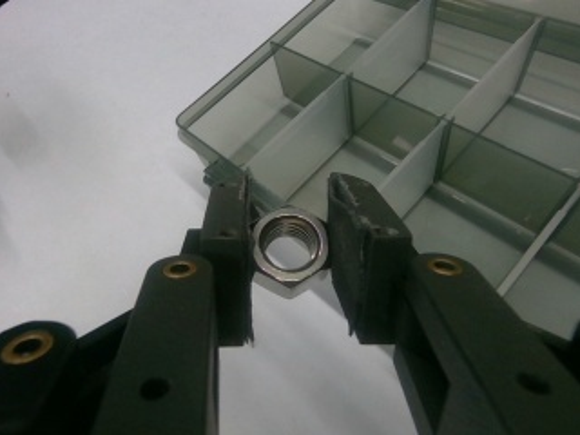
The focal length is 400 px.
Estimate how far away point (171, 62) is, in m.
0.279
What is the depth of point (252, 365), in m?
0.162
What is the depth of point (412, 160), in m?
0.144
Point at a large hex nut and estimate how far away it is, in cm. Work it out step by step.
Location: (289, 222)
Edge pixels: (290, 207), (290, 298)
Apparent span = 298 - 207 = 91 px
Actual span: about 2.2 cm
Distance from the camera = focal length * actual span / apparent span = 400 * 2.2 / 91 = 9.7 cm
